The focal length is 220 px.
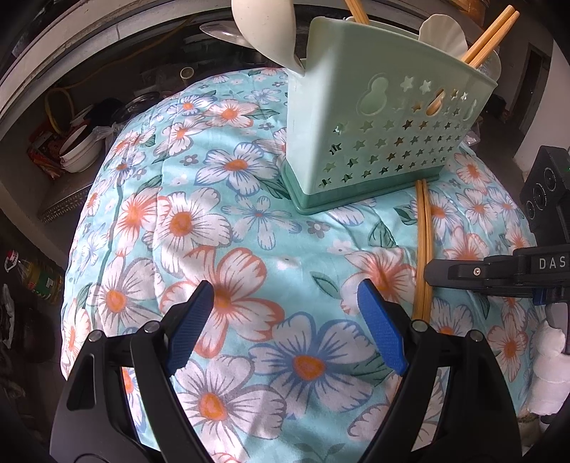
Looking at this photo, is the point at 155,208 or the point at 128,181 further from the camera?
the point at 128,181

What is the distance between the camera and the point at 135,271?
0.120m

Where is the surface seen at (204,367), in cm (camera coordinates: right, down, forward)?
(-4.6, 7.9, 9.7)

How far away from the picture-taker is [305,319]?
0.117 m

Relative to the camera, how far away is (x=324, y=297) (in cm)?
12.5

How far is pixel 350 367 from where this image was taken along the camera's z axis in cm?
10.1

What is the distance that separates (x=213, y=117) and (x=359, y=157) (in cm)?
18.5

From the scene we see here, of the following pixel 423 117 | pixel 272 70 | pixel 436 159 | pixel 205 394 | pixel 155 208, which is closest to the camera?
pixel 205 394

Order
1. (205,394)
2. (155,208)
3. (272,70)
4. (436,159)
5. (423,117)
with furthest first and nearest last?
(272,70)
(436,159)
(155,208)
(423,117)
(205,394)

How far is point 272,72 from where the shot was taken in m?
0.288

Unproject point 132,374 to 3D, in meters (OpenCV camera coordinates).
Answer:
(-0.097, 0.093, 0.088)

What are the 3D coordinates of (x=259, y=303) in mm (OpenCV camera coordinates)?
(-16, 45, 121)

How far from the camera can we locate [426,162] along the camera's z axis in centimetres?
17.5

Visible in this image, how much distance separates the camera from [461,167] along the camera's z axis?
0.208 meters

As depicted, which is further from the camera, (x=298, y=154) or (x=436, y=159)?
(x=436, y=159)

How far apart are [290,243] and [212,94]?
25.9 centimetres

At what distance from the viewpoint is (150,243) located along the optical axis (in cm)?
13.2

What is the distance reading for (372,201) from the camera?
176mm

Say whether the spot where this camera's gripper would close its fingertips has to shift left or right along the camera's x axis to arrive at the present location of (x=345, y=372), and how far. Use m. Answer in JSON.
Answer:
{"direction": "right", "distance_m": 0.034}

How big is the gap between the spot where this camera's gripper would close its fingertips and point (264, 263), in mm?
18

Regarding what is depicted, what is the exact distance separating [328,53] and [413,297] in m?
0.151

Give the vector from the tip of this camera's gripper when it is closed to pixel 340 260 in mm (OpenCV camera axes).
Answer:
(35, -13, 7)

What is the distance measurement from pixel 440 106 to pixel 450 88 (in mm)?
18

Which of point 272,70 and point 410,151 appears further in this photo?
point 272,70

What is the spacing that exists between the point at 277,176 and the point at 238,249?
81 millimetres

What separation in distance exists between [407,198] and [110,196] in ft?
0.968

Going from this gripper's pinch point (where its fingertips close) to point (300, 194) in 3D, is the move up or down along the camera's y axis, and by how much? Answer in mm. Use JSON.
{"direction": "up", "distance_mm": 60}
